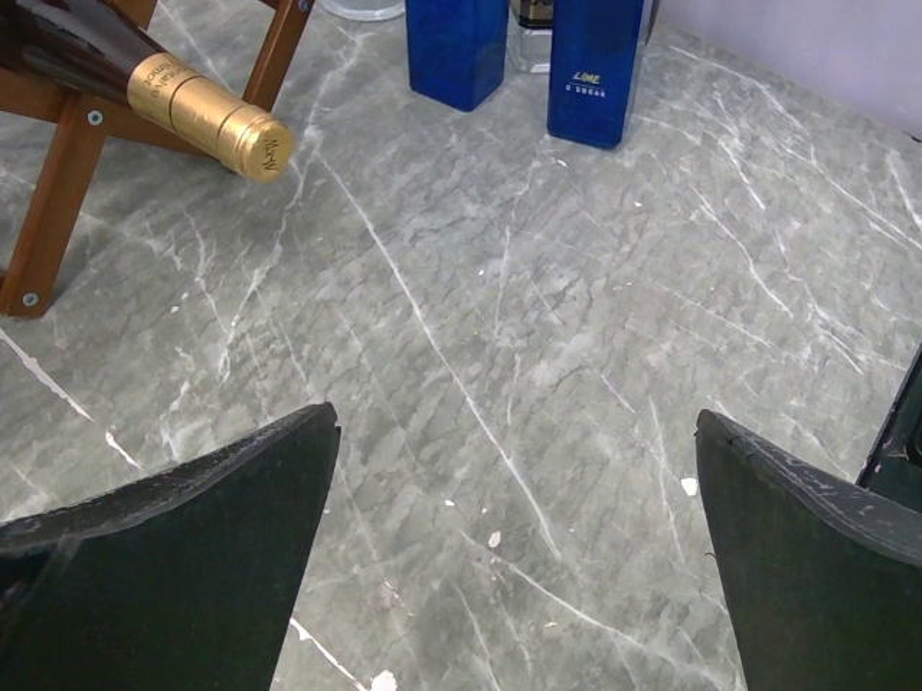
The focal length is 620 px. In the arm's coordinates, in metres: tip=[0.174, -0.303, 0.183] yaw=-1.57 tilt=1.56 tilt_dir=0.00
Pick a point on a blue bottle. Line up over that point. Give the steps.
Blue bottle: at (454, 28)
Spot straight below the gripper: (479, 618)
Gap right in the image ≈ -0.051 m
Gap up in the image ≈ 0.386 m
Image right, in the arm's axes = (cos(yaw), sin(yaw)) = (cos(-1.57), sin(-1.57)) = (0.001, -1.000)
Image up, in the arm's axes = (-sin(yaw), cos(yaw)) = (1.000, 0.001)
Move = gap right * image right + gap up * image up = -0.051 * (0.001, -1.000) + 0.386 * (1.000, 0.001) = (0.386, 0.051) m
Goal = tip + move = (0.174, -0.303) + (0.386, 0.051) = (0.560, -0.252) m
Length of the move = sqrt(0.386^2 + 0.051^2) = 0.389 m
Lined up before moving (within 0.02 m)? 0.389 >= 0.02, so no
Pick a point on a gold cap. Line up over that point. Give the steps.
Gold cap: at (179, 100)
Spot straight below the gripper: (479, 618)
Gap right in the image ≈ -0.143 m
Gap up in the image ≈ 0.158 m
Image right, in the arm's axes = (cos(yaw), sin(yaw)) = (cos(-1.57), sin(-1.57)) = (0.001, -1.000)
Image up, in the arm's axes = (-sin(yaw), cos(yaw)) = (1.000, 0.001)
Move = gap right * image right + gap up * image up = -0.143 * (0.001, -1.000) + 0.158 * (1.000, 0.001) = (0.158, 0.143) m
Goal = tip + move = (0.174, -0.303) + (0.158, 0.143) = (0.332, -0.160) m
Length of the move = sqrt(0.158^2 + 0.143^2) = 0.213 m
Lined up before moving (within 0.02 m)? 0.213 >= 0.02, so no
